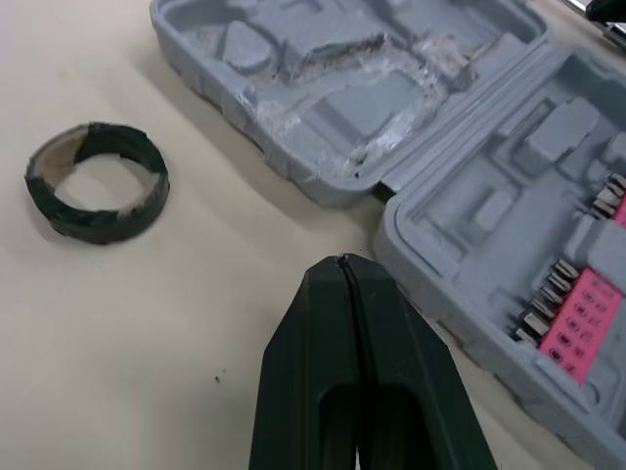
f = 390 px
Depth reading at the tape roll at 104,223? It's roughly 120 millimeters from the lens.
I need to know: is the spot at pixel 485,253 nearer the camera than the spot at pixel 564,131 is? yes
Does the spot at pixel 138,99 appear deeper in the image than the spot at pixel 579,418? yes
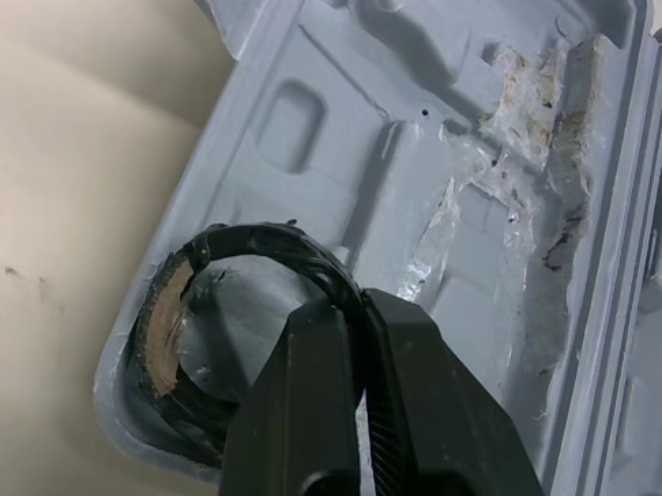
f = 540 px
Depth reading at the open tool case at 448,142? It's roughly 160 millimeters from the lens.
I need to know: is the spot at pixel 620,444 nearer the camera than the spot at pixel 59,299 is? no
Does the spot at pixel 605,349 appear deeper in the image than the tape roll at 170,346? yes
